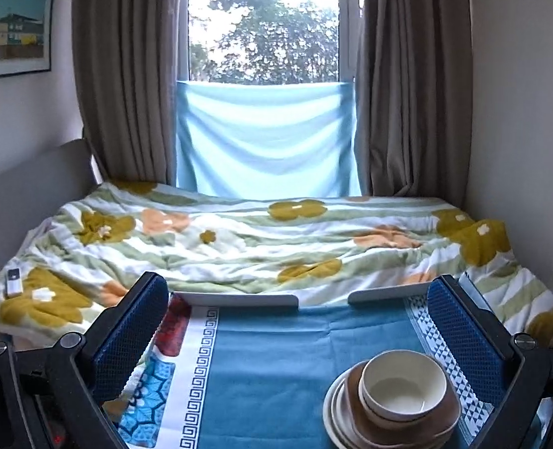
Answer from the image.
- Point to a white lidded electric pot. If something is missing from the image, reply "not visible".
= not visible
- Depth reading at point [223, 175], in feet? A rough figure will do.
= 6
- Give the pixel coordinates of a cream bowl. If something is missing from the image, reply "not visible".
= [402, 383]
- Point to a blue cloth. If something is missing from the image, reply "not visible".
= [269, 391]
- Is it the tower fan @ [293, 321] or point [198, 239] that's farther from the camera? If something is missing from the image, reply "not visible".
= not visible
